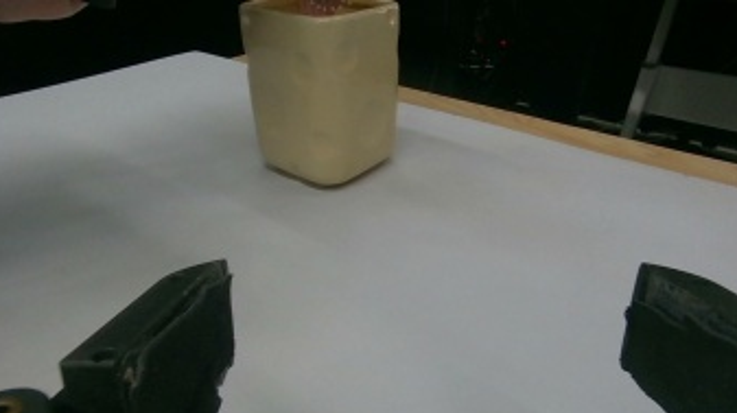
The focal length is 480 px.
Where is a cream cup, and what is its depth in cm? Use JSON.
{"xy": [320, 88], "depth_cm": 28.6}
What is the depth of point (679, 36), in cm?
143.3
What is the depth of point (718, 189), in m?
0.34
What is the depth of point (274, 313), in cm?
23.5
